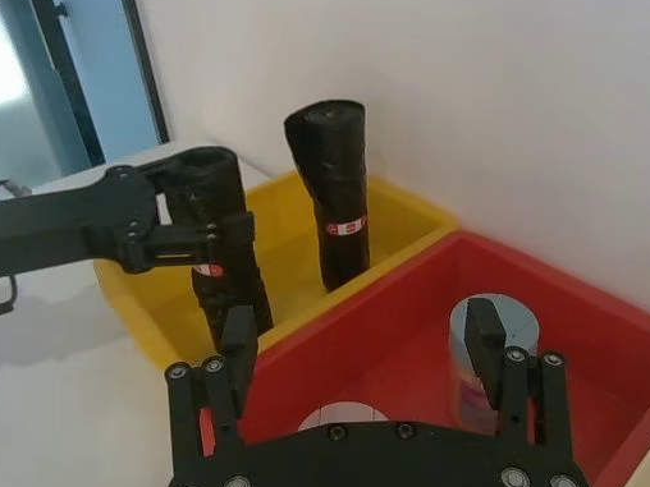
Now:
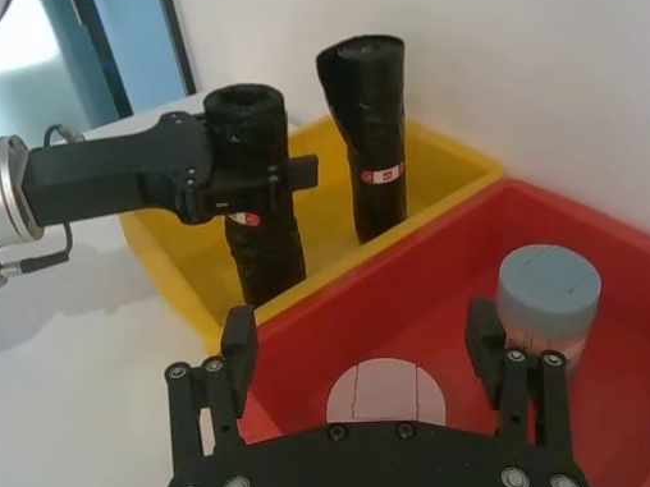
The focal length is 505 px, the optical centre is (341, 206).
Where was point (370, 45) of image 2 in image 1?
[334, 110]
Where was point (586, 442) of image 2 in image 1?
hidden
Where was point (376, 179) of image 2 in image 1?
[340, 231]
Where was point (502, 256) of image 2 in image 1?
[453, 304]
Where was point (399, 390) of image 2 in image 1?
hidden
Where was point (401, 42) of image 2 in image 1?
[361, 107]
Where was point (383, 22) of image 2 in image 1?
[345, 85]
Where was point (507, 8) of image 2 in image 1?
[456, 81]
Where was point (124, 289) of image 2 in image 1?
[94, 336]
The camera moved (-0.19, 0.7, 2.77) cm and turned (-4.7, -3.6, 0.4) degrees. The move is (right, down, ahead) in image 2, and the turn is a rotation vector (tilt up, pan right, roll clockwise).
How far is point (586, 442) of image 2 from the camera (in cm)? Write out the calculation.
Match in image 1: hidden, so can't triangulate
Estimated depth ≈ 26.3 cm
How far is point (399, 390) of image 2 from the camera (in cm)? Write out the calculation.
Match in image 1: hidden, so can't triangulate
Estimated depth ≈ 21.4 cm
